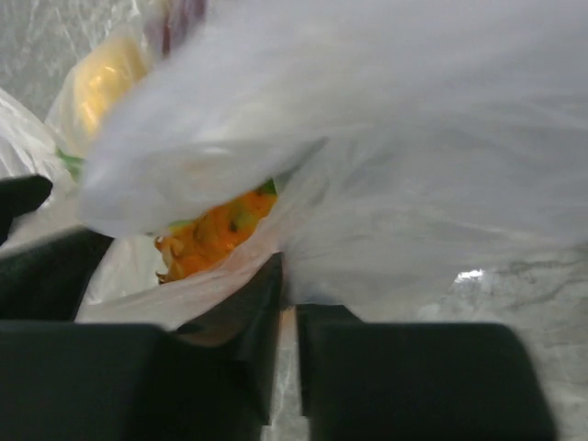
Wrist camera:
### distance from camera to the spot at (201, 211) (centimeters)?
approximately 21.1 cm

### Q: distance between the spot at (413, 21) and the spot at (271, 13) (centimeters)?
approximately 7.8 cm

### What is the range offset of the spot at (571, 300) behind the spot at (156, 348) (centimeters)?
approximately 14.5 cm

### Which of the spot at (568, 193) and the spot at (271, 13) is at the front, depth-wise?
the spot at (568, 193)

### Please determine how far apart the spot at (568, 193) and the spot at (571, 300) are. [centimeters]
approximately 5.5 cm

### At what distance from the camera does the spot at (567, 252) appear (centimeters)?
approximately 17.5 cm

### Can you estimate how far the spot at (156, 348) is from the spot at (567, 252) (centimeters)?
approximately 20.2 cm

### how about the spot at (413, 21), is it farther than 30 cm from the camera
no

